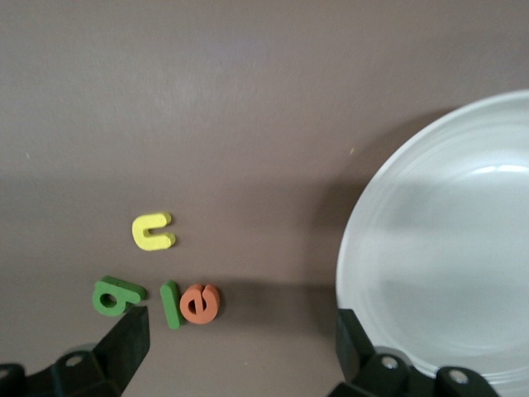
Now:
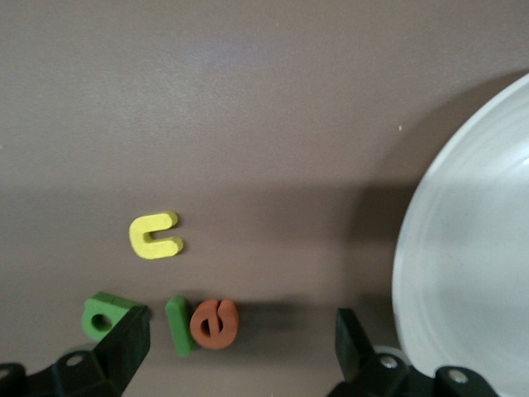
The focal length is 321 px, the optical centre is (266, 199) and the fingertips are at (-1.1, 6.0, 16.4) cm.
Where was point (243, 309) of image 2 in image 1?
[223, 292]
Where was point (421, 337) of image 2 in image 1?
[362, 316]
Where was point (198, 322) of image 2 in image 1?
[186, 302]
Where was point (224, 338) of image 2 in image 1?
[207, 315]
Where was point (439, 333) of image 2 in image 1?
[380, 315]
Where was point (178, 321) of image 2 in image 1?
[170, 301]
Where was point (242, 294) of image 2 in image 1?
[222, 279]
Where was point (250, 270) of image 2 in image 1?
[229, 260]
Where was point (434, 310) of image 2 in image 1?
[375, 294]
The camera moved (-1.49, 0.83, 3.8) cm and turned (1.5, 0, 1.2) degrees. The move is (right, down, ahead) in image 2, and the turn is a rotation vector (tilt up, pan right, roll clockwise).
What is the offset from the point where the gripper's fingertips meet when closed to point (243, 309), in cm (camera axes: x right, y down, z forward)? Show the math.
Match in image 1: (223, 292)
Lens distortion: small
With the camera's turn undone = (223, 292) rotated by (-1.5, 0, -1.2) degrees = (225, 302)
Shift in x = 225 - 243 = -18 px
Pixels from centre = 225 - 266 = -41 px
Depth = (focal length * move right - pixels from centre * move ahead) / shift = (321 * (-1.49) - (-41) * 3.8) / (-18) = (-478.29 - (-155.8)) / (-18) = -322.49 / (-18) = 17.9 cm
Right of the camera = (x - centre x) * depth / focal length = (243 - 266) * 17.9 / 321 = -1.3 cm
Down from the camera = (y - centre y) * depth / focal length = (309 - 199) * 17.9 / 321 = 6.1 cm
From the fingertips = (right, down, depth) - fingertips = (-1.3, 6.1, 17.9) - (-1.1, 6.0, 16.4) = (-0.2, 0.1, 1.5) cm
Between the fingers? maybe
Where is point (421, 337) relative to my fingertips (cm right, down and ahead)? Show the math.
Match in image 1: (362, 316)
Lens distortion: small
With the camera's turn undone = (362, 316) rotated by (-1.5, 0, -1.2) degrees = (365, 324)
Shift in x = 365 - 421 = -56 px
Pixels from centre = 365 - 266 = 99 px
Depth = (focal length * move right - pixels from centre * move ahead) / shift = (321 * (-1.49) - 99 * 3.8) / (-56) = (-478.29 - 376.2) / (-56) = -854.49 / (-56) = 15.3 cm
Right of the camera = (x - centre x) * depth / focal length = (421 - 266) * 15.3 / 321 = 7.4 cm
Down from the camera = (y - centre y) * depth / focal length = (337 - 199) * 15.3 / 321 = 6.6 cm
From the fingertips = (right, down, depth) - fingertips = (7.4, 6.6, 15.3) - (-1.1, 6.0, 16.4) = (8.5, 0.6, -1.1) cm
Between the fingers? no
